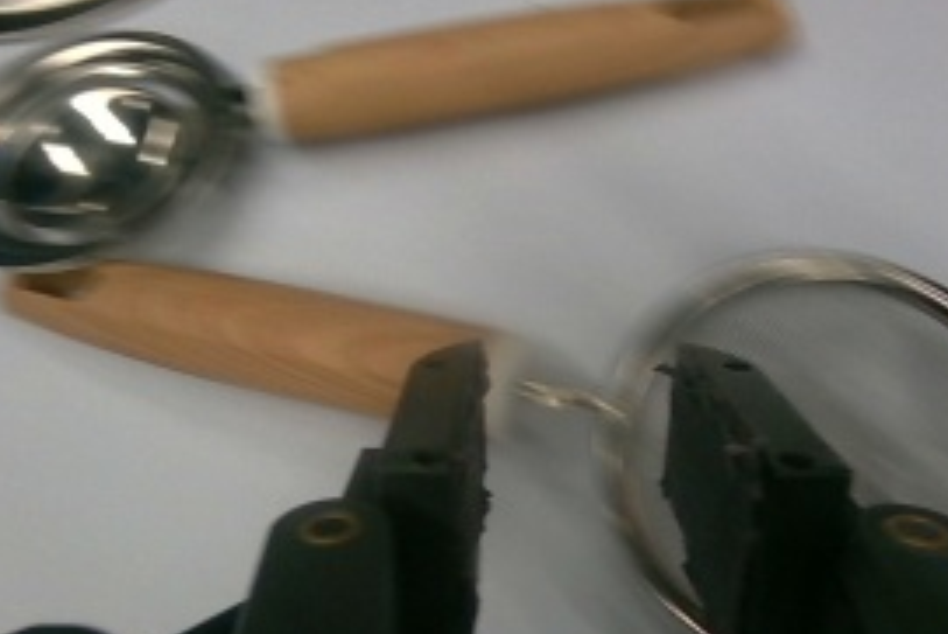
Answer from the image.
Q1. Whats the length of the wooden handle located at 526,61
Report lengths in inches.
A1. 4.7 in

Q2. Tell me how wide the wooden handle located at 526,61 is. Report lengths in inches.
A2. 0.8 in

